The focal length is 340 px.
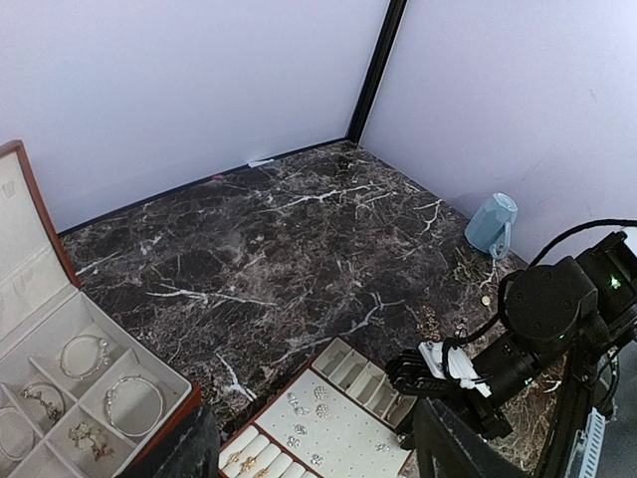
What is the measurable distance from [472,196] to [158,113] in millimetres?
712

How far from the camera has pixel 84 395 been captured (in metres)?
0.252

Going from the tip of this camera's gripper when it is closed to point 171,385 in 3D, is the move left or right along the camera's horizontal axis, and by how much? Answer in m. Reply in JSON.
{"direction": "left", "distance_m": 0.141}

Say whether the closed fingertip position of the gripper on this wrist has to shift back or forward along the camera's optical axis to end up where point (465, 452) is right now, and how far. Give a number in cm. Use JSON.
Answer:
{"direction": "back", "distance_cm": 3.2}

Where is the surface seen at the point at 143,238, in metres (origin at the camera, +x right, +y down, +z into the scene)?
(-0.245, -0.003, 0.464)

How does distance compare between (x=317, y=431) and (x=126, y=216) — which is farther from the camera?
(x=126, y=216)

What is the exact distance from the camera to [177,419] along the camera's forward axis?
258mm

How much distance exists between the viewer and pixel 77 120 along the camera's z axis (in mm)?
377

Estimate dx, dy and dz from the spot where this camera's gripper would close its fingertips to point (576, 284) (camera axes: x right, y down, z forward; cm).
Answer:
(18.8, -2.3, 9.8)

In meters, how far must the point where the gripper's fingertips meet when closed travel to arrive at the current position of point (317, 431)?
0.251

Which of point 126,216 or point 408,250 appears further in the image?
point 408,250

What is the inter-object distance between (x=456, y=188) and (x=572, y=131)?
1.080 ft

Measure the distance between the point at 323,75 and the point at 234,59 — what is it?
0.256 metres

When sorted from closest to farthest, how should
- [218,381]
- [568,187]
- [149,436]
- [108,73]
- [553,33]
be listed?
[149,436], [218,381], [108,73], [553,33], [568,187]

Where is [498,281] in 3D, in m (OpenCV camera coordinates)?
(0.361, 0.078, 0.586)

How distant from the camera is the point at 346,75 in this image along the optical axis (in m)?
0.764

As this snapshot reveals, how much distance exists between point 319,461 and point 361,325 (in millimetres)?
202

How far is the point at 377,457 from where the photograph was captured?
0.292 m

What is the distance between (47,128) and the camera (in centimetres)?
34.7

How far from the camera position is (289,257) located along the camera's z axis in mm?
509

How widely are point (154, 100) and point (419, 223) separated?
0.534 m

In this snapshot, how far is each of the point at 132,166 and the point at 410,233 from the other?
1.673 ft

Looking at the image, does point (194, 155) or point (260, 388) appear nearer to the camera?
point (260, 388)

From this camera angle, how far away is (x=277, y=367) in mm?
373

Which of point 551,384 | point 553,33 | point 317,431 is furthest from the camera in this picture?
point 553,33

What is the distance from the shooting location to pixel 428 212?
705 mm

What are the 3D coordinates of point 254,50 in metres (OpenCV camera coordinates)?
(-0.098, -0.335, 0.533)
